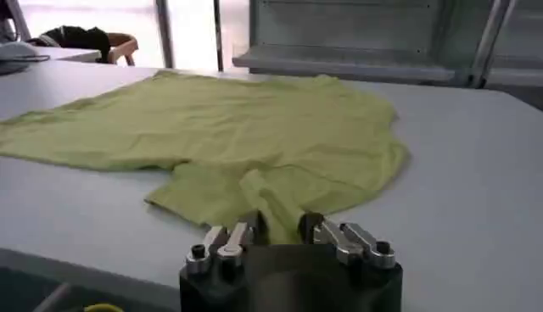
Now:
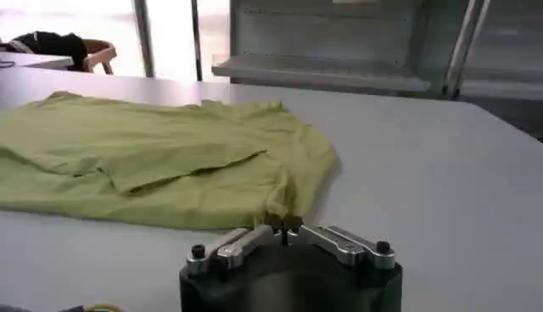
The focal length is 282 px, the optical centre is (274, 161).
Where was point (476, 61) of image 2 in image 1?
[504, 49]
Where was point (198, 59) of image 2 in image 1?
[220, 51]
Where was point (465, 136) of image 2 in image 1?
[498, 124]
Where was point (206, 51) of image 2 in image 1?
[226, 42]
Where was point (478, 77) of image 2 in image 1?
[507, 65]
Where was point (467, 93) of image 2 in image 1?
[494, 82]
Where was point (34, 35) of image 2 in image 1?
[61, 29]
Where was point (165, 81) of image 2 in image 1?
[194, 72]
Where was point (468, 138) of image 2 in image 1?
[502, 126]
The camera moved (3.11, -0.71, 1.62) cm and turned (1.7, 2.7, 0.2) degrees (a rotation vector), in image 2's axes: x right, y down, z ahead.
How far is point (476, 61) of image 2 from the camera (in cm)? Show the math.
Same point in image 1: (504, 49)
Lens distortion: small
With the camera's turn undone = (504, 49) rotated by (-1.7, -2.7, -0.2) degrees = (480, 62)
Disparity in x = 480 - 476 = 4 px, too small to triangulate
Depth by eye ~ 124.1 cm
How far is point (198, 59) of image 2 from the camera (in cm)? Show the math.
Same point in image 1: (220, 51)
Lens distortion: small
With the camera's turn undone = (220, 51) rotated by (-1.7, -2.7, -0.2) degrees = (206, 60)
Disparity in x = 206 - 198 = 8 px, too small to triangulate
Depth by eye ~ 111.3 cm
